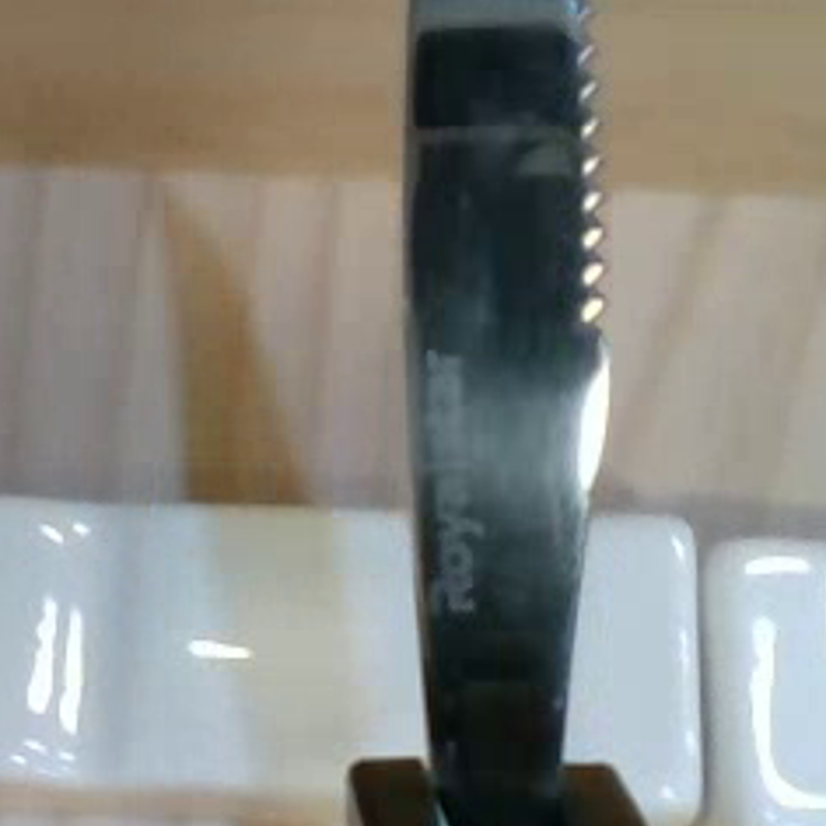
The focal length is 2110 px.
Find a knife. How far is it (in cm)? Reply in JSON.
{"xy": [502, 201], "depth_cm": 15.4}
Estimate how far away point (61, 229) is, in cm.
33.0
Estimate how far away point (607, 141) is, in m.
0.30
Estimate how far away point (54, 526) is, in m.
0.30
